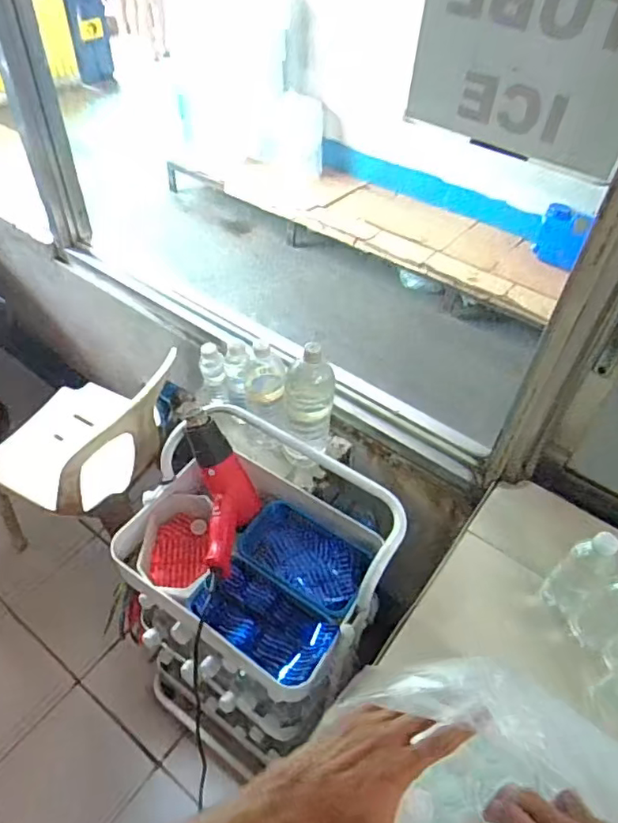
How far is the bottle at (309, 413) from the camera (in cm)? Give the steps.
Endpoints: (310, 341), (307, 469)
True size: about 22.8 cm
Apparent size = sqrt((310 - 307)^2 + (469 - 341)^2) = 128 px
Focal length: about 560 px
Depth = focal length * true size / apparent size = 560 * 22.8 / 128 = 99.8 cm
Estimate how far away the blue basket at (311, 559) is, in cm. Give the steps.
Endpoints: (243, 529), (354, 598)
True size: about 22.9 cm
Apparent size = sqrt((354 - 243)^2 + (598 - 529)^2) = 131 px
Depth = focal length * true size / apparent size = 560 * 22.9 / 131 = 97.9 cm
